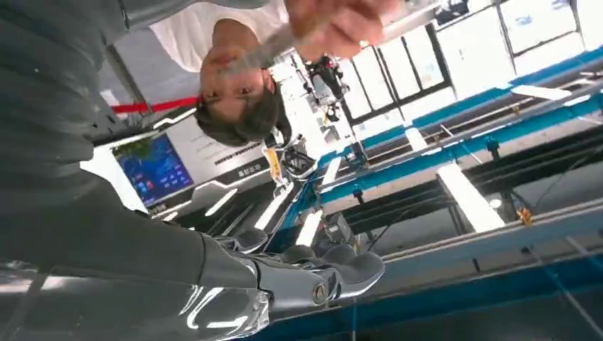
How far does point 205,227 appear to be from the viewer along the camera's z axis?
7.071 m

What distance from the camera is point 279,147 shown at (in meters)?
1.921

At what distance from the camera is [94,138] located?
125.1 centimetres
